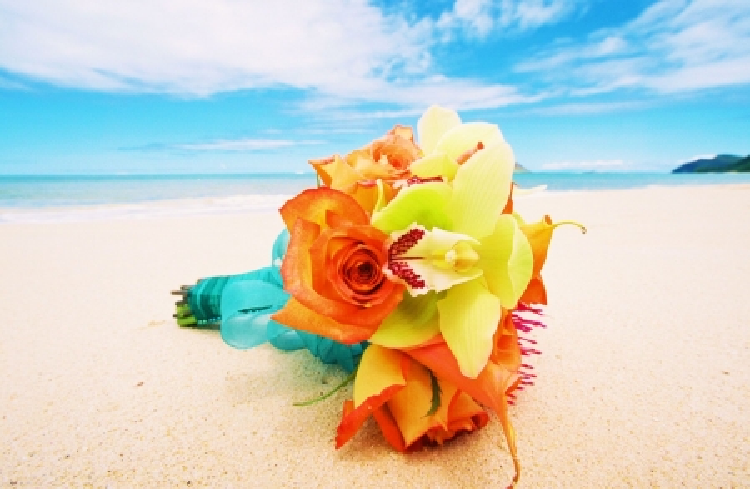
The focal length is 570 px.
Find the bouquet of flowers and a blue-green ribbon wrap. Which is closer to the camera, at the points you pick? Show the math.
Bouquet of flowers: at (402, 281), depth: about 24.8 cm
Blue-green ribbon wrap: at (257, 312), depth: about 34.8 cm
Depths: 24.8 < 34.8
Answer: bouquet of flowers
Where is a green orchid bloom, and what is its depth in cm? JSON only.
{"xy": [454, 242], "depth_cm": 24.9}
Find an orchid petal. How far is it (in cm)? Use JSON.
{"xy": [470, 324], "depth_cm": 25.1}
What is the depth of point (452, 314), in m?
0.260
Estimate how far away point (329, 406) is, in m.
0.321
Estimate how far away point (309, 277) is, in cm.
25.9
